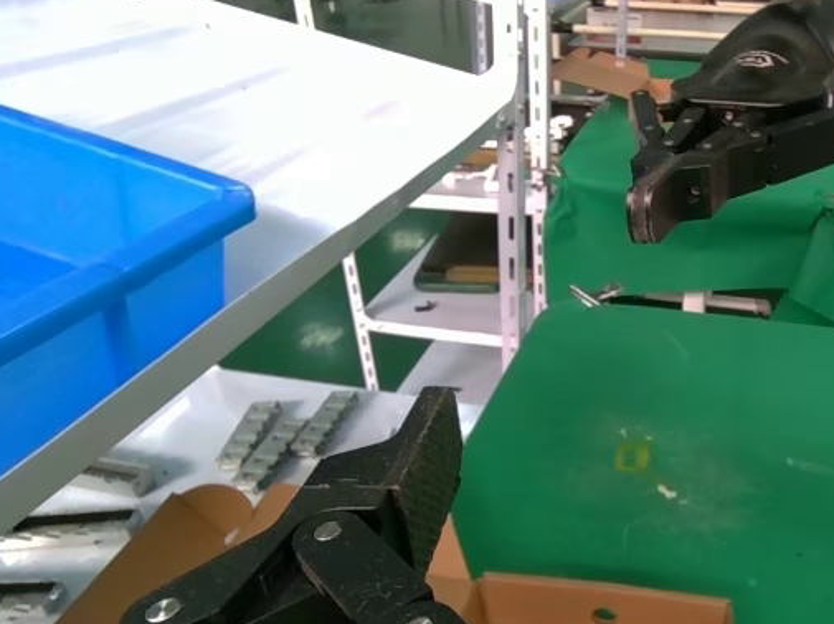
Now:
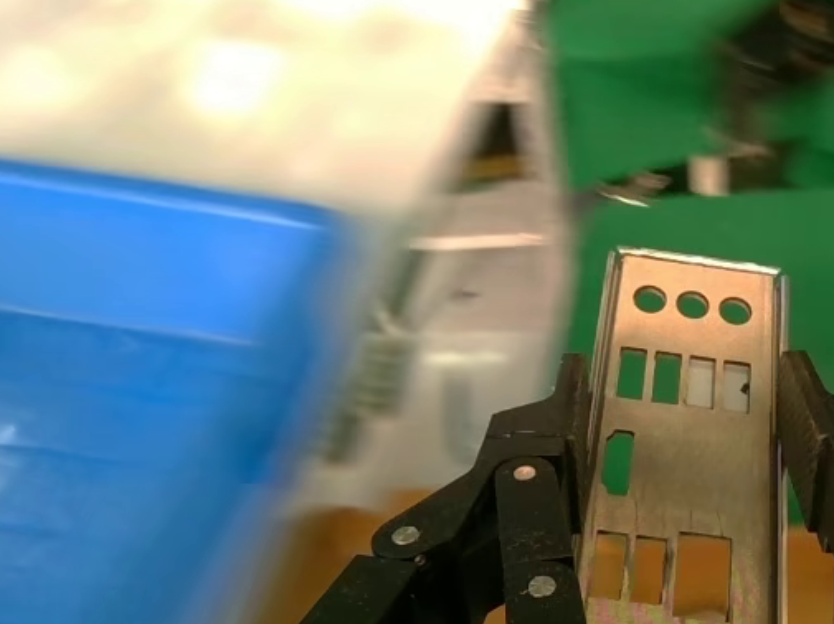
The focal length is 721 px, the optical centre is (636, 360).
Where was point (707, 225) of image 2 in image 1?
[649, 332]
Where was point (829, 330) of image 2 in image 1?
[739, 439]
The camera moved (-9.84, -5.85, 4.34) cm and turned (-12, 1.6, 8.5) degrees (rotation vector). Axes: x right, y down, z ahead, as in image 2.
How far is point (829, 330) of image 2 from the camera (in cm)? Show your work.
Same point in image 1: (739, 439)
Lens distortion: small
With the camera's turn undone = (739, 439) rotated by (12, -1.6, -8.5) degrees = (718, 273)
Parallax in x = 718 - 829 = -111 px
Pixels from centre = 718 - 636 = 82 px
Depth = (focal length · move right - pixels from centre · move ahead) / parallax = (721 · (-9.84) - 82 · 4.34) / (-111) = (-7094.64 - 355.88) / (-111) = -7450.52 / (-111) = 67.1 cm
